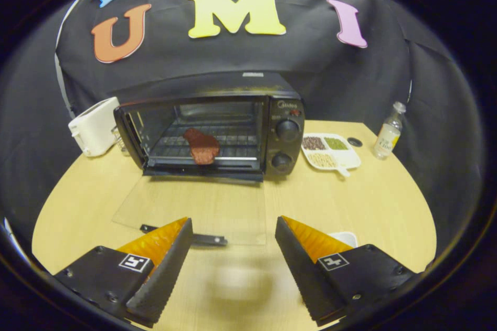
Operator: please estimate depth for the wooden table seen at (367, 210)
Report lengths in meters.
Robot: 0.252
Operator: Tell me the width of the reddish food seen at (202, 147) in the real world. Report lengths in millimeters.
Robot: 60
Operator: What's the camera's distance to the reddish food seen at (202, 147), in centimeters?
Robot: 34.0
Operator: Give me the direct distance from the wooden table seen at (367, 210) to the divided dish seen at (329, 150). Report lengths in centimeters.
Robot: 20.8
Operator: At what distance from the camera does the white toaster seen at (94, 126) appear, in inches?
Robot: 15.3
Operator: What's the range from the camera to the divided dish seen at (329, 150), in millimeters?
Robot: 398
